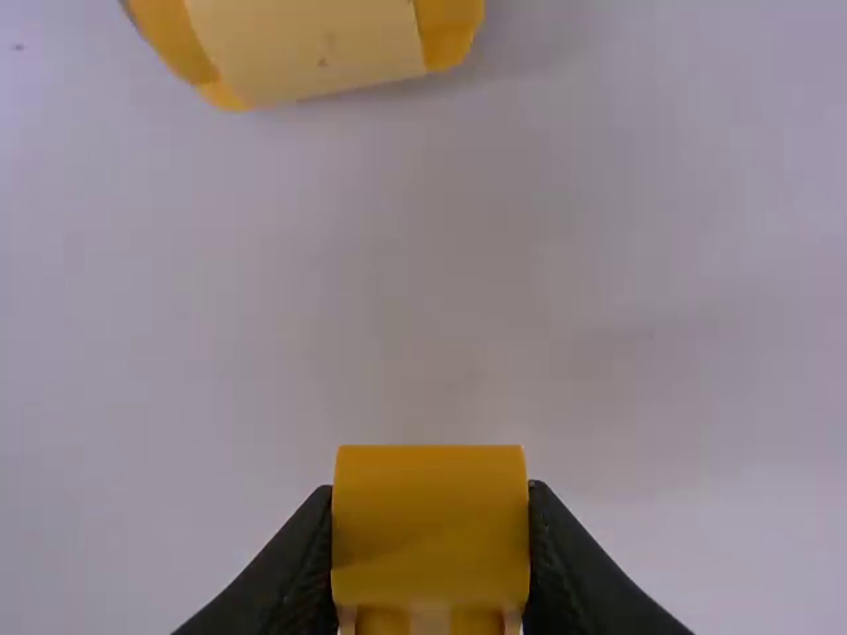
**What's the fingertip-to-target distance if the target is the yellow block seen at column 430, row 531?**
~1.3 centimeters

